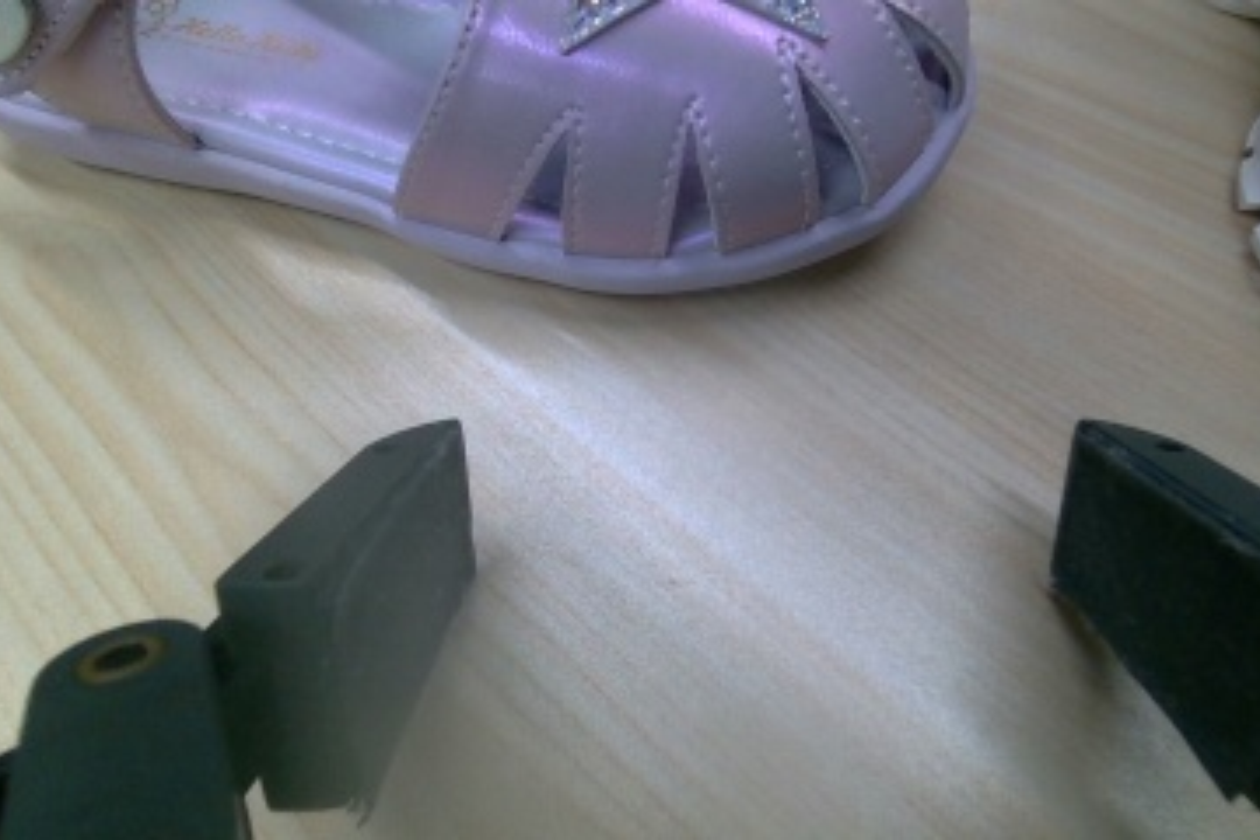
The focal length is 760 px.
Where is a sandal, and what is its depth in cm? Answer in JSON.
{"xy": [600, 145], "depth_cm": 10.4}
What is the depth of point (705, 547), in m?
0.105
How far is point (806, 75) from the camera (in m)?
0.101
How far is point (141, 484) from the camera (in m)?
0.110
